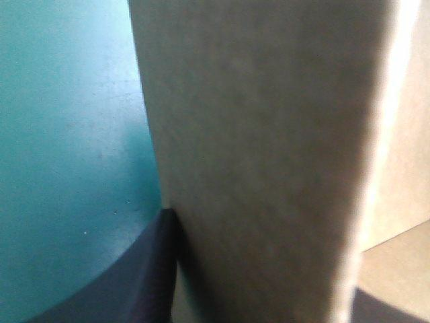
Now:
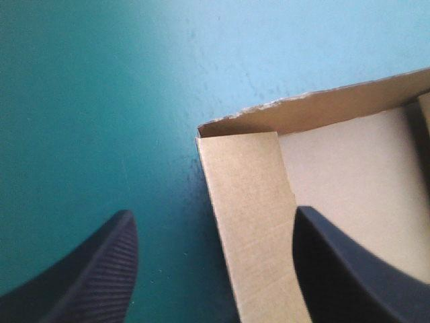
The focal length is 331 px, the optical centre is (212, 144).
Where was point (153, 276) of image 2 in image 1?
[111, 211]
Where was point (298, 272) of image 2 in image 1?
on the gripper
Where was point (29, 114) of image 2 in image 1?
out of view
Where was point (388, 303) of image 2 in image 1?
on the gripper
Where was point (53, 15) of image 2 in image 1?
out of view
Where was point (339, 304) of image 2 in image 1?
on the gripper
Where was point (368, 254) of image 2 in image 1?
on the gripper
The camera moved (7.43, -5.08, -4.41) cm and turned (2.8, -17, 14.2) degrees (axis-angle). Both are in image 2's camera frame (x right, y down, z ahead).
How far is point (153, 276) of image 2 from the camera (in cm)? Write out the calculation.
Same point in image 1: (111, 211)
Lens distortion: small
Corrected for the turn = (111, 211) rotated by (-2.8, 17, -14.2) degrees = (231, 235)
Parallax in x = 231 - 153 = 78 px
Pixels from centre = 231 - 212 = 19 px
Depth = (focal length * move right - pixels from centre * move ahead) / parallax = (331 * 7.43 - 19 * (-4.41)) / 78 = (2459.33 - (-83.79)) / 78 = 2543.12 / 78 = 32.6 cm
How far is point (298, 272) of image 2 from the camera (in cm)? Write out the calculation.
Same point in image 1: it moves with the camera, so can't triangulate
Estimated depth ~ 11.3 cm
